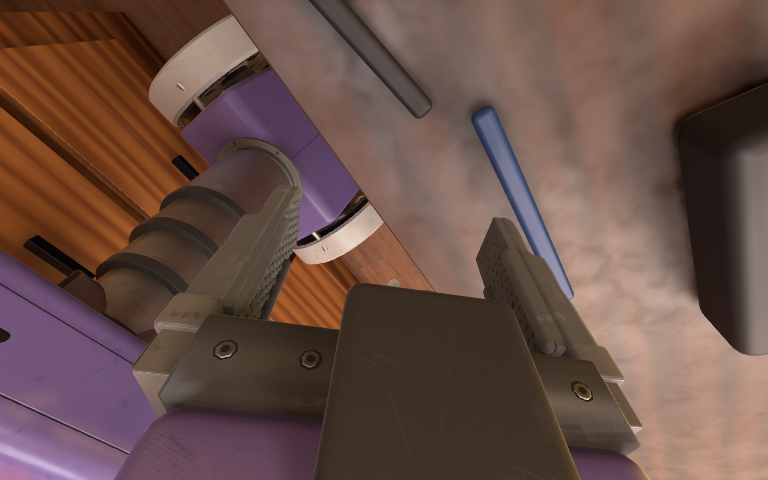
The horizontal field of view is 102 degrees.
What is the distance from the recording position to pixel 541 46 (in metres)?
0.169

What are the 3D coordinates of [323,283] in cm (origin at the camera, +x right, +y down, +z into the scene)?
(-21.5, 15.5, 110.4)

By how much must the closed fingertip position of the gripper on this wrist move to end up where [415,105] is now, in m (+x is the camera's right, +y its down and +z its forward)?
(0.014, -0.073, 0.028)

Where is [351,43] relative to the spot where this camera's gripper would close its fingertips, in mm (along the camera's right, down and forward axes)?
(-23, -102, 14)

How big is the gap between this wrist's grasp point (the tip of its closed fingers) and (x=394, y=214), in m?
0.087

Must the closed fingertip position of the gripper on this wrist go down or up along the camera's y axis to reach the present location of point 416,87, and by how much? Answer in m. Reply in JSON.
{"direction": "up", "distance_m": 0.082}

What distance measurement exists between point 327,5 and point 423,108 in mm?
73

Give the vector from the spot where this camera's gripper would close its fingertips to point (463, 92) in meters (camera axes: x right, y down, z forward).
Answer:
(0.043, -0.081, 0.029)

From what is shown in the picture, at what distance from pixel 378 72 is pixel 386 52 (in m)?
0.011

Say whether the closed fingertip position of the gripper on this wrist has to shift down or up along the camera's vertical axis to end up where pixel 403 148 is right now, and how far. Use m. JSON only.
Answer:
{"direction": "up", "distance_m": 0.055}

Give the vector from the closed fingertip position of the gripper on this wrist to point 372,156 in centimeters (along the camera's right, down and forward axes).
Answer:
(-1.3, -5.1, 6.0)

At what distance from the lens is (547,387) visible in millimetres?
69

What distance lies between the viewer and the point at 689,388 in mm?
321

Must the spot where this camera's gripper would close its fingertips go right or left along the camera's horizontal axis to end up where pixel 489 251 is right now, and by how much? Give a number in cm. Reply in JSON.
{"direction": "right", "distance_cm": 4.6}

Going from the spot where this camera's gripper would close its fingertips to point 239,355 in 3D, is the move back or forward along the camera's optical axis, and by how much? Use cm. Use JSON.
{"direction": "back", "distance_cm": 9.4}

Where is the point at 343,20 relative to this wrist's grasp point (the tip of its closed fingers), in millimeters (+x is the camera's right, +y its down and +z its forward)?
(-27, -110, 8)

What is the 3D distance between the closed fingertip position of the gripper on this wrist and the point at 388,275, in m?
1.172

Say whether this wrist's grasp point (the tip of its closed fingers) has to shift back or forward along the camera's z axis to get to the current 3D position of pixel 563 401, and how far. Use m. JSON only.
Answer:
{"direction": "back", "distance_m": 0.091}

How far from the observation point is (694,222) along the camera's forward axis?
0.654ft
